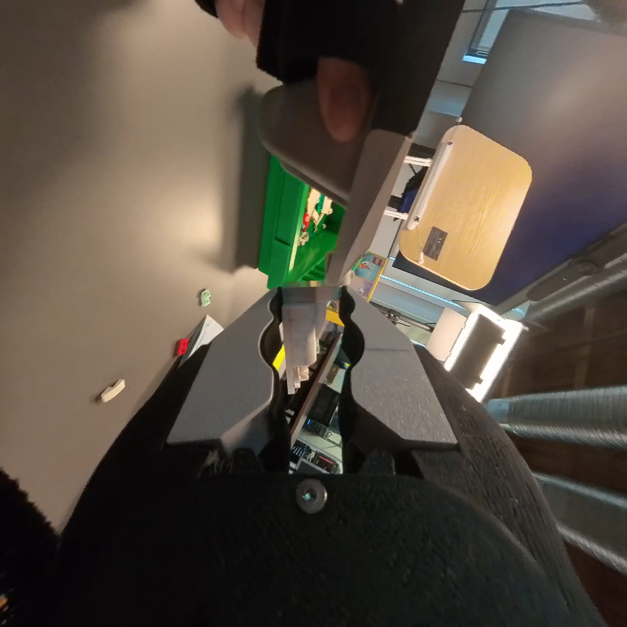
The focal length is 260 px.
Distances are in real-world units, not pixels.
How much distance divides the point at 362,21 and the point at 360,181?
0.042m

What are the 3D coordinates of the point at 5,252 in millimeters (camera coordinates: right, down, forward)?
(-136, -27, 116)

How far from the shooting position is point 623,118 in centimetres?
102.4

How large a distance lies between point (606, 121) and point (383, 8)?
65.04 inches

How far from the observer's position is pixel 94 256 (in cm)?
15.1

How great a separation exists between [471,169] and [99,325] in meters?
0.743

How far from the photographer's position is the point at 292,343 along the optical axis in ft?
0.432

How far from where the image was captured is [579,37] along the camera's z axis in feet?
2.981

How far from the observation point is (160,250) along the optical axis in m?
0.192

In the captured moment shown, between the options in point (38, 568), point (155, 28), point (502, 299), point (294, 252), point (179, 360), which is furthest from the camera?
point (502, 299)

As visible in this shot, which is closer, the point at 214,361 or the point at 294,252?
the point at 214,361

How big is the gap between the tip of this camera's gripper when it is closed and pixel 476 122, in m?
1.583

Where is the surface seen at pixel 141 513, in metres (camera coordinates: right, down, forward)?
(-0.033, 0.039, 0.051)

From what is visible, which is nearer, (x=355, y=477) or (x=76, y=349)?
(x=355, y=477)

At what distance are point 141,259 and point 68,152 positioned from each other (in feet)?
0.227

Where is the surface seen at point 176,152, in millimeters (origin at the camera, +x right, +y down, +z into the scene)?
(-90, -106, 172)

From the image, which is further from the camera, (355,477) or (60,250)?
(60,250)

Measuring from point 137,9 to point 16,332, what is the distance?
6.58 inches

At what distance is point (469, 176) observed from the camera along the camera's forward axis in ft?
1.975

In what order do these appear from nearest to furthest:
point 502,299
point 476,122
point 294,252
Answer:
point 294,252 → point 476,122 → point 502,299

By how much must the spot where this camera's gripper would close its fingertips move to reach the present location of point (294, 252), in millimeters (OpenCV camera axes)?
(-21, -56, 144)

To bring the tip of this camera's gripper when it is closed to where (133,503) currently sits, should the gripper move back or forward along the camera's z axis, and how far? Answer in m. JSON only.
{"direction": "back", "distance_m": 0.100}

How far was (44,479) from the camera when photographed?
0.179 metres

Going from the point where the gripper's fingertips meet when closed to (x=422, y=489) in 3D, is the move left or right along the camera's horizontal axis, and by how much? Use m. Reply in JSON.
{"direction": "right", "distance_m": 0.021}

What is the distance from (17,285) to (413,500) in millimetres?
182

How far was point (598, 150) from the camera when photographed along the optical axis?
113.4 centimetres

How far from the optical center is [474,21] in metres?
1.957
